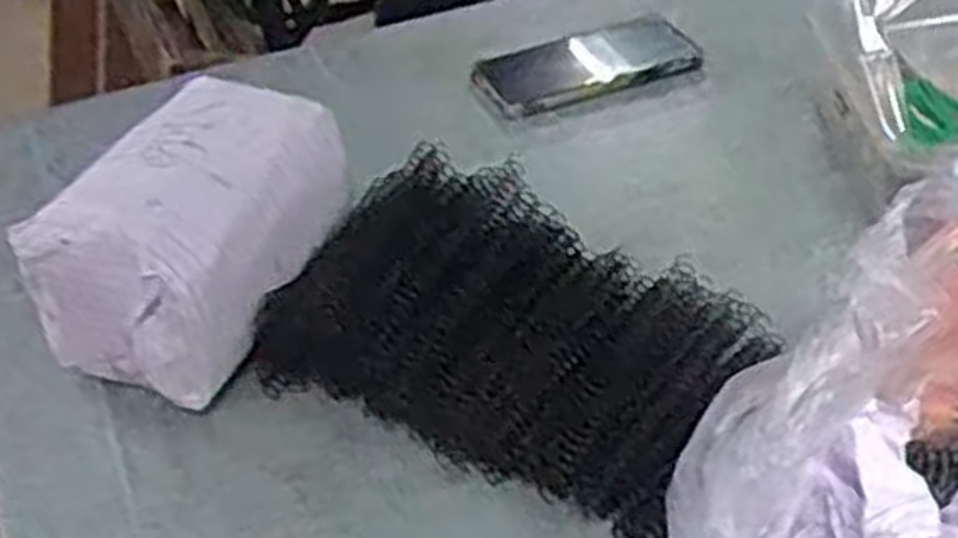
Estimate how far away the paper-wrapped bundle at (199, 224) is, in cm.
70.2
